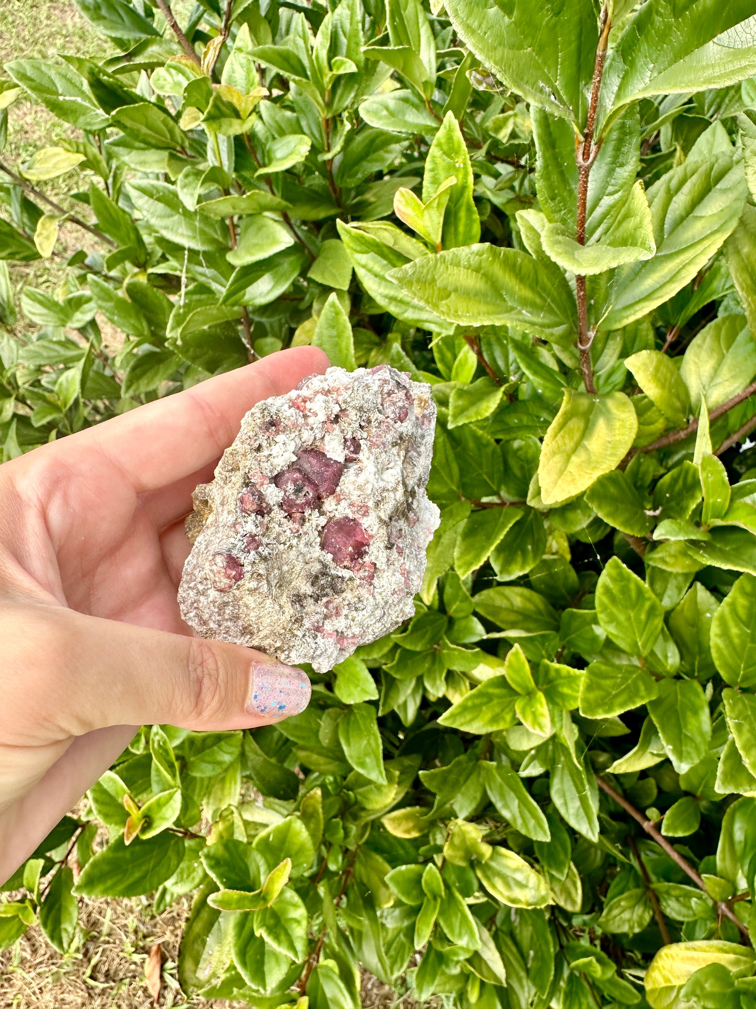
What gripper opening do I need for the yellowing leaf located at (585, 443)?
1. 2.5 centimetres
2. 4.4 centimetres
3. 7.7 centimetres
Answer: 1. 2.5 centimetres
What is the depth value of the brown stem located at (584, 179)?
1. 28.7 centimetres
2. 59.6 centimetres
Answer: 1. 28.7 centimetres
